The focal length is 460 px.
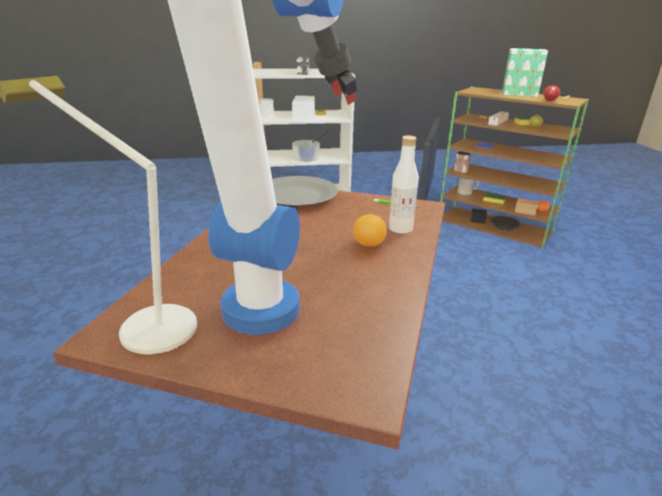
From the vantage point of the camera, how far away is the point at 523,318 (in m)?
1.894

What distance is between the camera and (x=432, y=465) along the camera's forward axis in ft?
4.204

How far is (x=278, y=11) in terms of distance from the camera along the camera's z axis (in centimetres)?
92.8

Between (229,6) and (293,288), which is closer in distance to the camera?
(229,6)

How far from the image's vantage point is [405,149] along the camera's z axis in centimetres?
107.1

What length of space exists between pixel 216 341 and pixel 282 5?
65.3cm

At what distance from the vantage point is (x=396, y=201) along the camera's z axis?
1120 mm

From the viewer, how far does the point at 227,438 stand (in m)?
1.348

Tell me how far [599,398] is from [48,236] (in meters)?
2.639

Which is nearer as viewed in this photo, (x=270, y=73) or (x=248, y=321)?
(x=248, y=321)

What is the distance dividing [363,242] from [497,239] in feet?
5.604

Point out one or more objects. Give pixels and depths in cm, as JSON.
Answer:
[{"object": "bottle", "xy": [404, 189], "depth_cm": 109.8}, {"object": "plate", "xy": [302, 190], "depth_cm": 139.2}]

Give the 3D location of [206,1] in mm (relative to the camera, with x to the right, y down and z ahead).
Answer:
(-136, -271, 507)

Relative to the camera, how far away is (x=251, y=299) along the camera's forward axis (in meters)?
0.786

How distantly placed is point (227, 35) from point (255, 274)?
14.44 inches

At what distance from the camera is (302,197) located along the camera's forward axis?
133.9cm

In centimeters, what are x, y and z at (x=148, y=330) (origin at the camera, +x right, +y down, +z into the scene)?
(-30.2, 13.6, 76.5)

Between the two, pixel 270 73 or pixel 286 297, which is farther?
pixel 270 73
